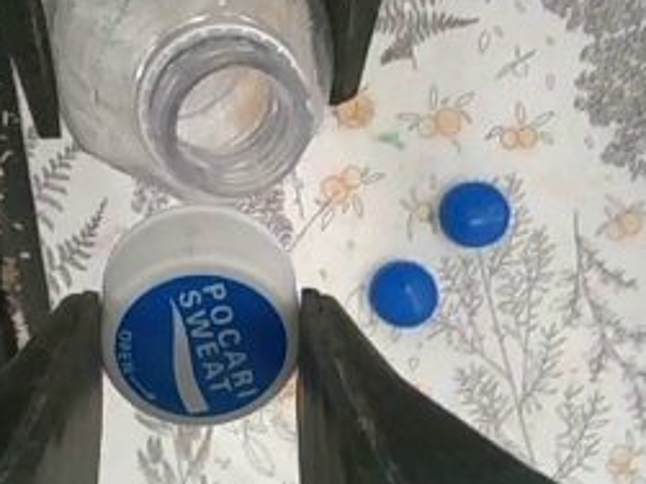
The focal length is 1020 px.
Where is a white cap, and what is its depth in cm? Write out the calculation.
Location: (199, 333)
Edges: (199, 207), (199, 423)
Span in pixels = 423 - 207 = 216 px
True span ≈ 3.1 cm
Distance from the camera = focal length · true span / span in pixels = 1020 · 3.1 / 216 = 14.6 cm
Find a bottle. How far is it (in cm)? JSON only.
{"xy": [189, 32], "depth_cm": 18.4}
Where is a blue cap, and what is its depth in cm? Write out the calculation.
Location: (474, 212)
Edges: (438, 213), (510, 213)
Span in pixels = 510 - 438 = 72 px
True span ≈ 3.2 cm
Distance from the camera = focal length · true span / span in pixels = 1020 · 3.2 / 72 = 45.3 cm
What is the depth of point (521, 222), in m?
0.464
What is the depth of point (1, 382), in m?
0.106
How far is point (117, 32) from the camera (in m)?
0.197
